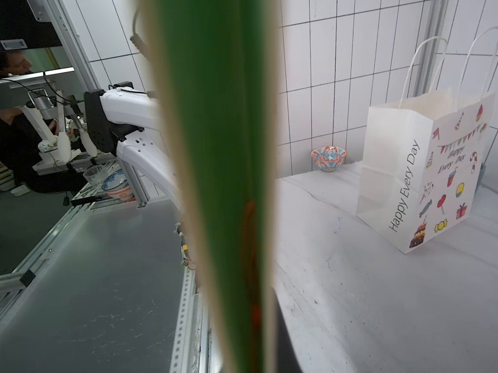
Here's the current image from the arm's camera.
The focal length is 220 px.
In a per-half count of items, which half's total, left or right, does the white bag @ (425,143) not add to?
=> Left
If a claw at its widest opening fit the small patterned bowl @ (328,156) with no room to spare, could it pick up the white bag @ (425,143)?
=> No
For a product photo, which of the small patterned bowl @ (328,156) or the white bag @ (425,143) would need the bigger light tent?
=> The white bag
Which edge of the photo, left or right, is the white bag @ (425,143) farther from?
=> Left
